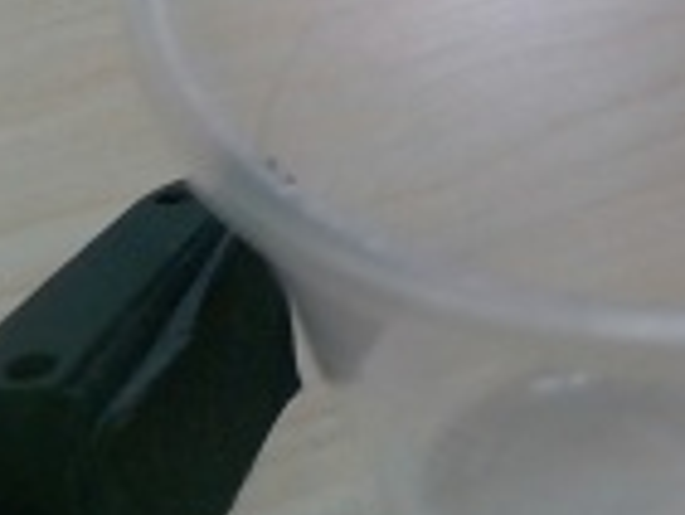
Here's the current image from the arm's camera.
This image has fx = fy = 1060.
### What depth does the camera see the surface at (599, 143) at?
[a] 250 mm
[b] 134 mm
b

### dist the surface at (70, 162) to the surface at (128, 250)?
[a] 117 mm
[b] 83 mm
a

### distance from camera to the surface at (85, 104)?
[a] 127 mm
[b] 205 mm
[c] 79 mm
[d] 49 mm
b

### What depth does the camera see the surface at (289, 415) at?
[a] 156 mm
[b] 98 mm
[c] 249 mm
a

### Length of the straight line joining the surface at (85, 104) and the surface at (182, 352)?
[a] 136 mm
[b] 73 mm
a

